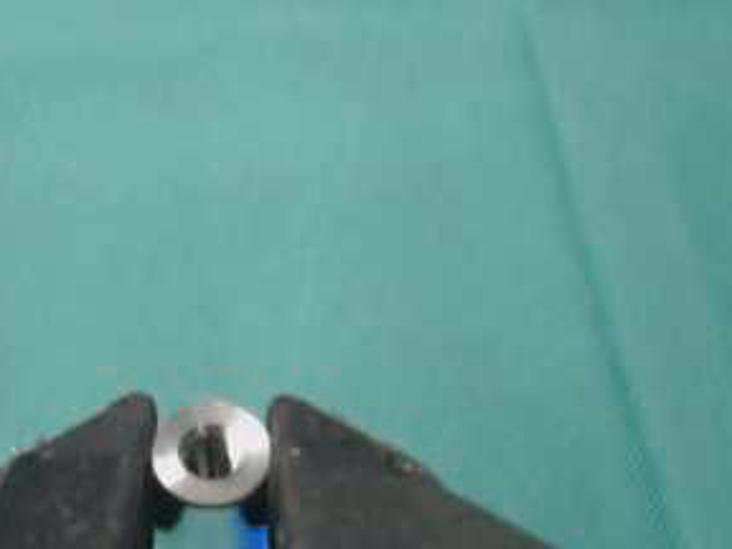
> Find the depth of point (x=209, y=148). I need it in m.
Around 0.334 m.
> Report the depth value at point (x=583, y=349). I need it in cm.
Around 31.4 cm.
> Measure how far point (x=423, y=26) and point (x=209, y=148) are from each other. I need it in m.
Around 0.055 m.
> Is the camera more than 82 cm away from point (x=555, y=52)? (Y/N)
N.
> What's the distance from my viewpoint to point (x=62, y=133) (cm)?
Around 33.3 cm.
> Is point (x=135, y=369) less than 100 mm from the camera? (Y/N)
N.
